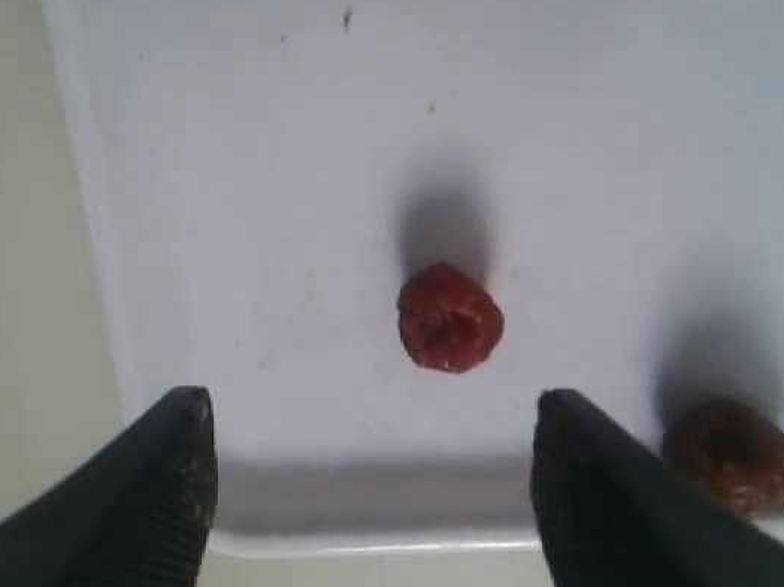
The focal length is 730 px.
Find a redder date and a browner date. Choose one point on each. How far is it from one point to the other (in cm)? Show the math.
Redder date: pixel (451, 318), depth ≈ 16.6 cm
Browner date: pixel (735, 453), depth ≈ 16.5 cm
Difference in the image plane ≈ 6.9 cm
Depth difference = 16.6 − 16.5 = 0.1 cm
Total distance = √(difference in the image plane² + depth difference²) = √(6.9² + 0.1²) = 6.9 cm
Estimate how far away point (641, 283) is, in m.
0.177
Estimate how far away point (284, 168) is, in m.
0.182
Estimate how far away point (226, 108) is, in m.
0.182
